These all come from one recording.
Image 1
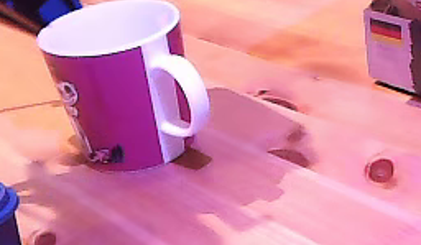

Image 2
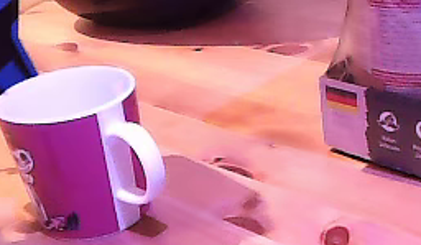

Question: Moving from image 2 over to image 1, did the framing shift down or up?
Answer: down

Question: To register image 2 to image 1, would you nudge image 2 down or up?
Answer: up

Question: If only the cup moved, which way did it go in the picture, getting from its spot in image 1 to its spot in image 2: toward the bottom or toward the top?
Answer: toward the bottom

